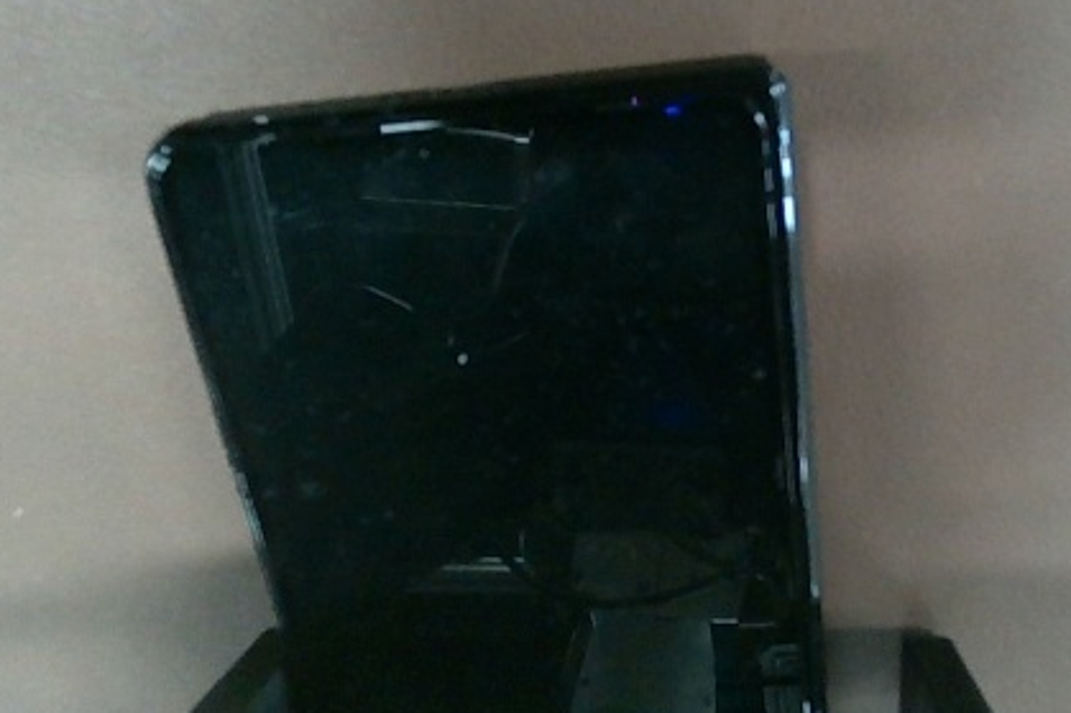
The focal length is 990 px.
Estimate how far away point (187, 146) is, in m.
0.106
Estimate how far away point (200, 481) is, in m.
0.132
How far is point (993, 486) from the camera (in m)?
0.131
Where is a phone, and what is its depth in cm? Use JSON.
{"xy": [492, 313], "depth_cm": 11.2}
